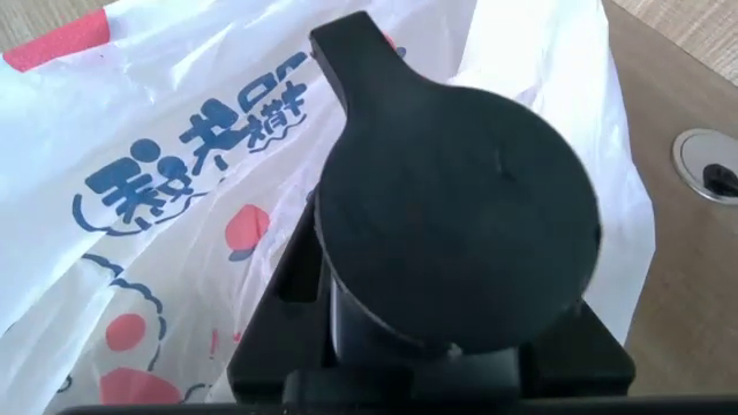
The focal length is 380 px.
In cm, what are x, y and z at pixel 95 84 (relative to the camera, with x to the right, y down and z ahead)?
(-7.5, -3.3, 10.3)

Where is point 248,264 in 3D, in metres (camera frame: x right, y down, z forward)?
(-0.058, 0.030, 0.185)

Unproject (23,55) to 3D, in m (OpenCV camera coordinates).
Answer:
(-0.090, -0.039, 0.098)

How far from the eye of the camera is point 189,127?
0.139 m

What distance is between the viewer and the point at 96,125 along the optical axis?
0.108 m

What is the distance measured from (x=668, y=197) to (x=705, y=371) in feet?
0.343

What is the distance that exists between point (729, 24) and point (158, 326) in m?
0.410

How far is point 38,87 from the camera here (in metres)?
0.095

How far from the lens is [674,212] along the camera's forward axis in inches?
9.24

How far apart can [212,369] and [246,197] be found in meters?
0.084

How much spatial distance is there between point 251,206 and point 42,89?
100mm

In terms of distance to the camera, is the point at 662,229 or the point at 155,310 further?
the point at 662,229

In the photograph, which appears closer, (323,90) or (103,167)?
(103,167)

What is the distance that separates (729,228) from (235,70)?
0.297m

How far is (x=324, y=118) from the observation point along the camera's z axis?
0.188m

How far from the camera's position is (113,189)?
5.38 inches

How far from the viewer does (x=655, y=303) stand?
20.7 cm

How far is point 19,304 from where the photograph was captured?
140 mm

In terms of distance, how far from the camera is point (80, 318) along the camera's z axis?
163 millimetres

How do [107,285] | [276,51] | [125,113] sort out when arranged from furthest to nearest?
[107,285] → [276,51] → [125,113]

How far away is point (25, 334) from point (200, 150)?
101mm

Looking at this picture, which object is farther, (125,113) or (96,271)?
(96,271)

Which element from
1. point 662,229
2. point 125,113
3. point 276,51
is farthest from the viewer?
point 662,229
